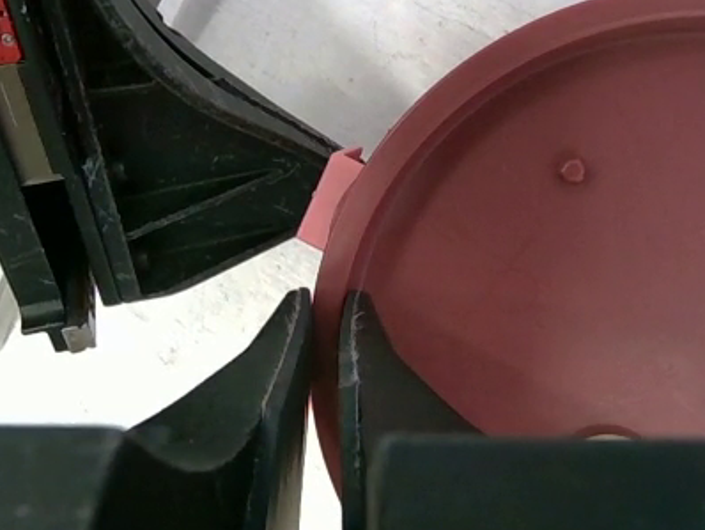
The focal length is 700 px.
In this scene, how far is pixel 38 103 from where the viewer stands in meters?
0.140

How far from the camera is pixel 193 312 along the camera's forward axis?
303 millimetres

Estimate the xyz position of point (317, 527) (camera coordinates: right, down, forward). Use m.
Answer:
(-0.003, 0.019, 0.052)

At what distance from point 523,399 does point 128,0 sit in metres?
0.125

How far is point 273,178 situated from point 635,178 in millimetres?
103

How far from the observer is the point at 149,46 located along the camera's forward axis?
0.506ft

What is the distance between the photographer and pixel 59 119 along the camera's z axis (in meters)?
0.145

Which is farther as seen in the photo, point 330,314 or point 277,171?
point 277,171

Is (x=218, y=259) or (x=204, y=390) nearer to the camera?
(x=204, y=390)

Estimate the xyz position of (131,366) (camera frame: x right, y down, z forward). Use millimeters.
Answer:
(-99, 45, 314)

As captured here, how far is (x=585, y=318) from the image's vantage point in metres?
0.139

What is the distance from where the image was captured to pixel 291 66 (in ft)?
0.907

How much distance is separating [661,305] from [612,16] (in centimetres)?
5.6

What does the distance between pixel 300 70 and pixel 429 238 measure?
0.514 feet

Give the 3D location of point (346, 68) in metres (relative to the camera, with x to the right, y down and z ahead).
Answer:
(-0.002, -0.078, 0.271)

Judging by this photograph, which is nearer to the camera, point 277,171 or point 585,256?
point 585,256

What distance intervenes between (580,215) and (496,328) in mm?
28

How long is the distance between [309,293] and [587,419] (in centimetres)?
6.2

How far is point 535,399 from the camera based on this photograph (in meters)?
0.142

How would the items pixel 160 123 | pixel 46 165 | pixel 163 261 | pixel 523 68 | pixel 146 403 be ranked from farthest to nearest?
pixel 146 403
pixel 163 261
pixel 160 123
pixel 46 165
pixel 523 68

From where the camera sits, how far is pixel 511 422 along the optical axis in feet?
0.470

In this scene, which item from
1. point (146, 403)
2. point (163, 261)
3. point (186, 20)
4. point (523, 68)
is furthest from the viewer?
point (146, 403)

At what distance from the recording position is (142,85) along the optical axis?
16.3 centimetres
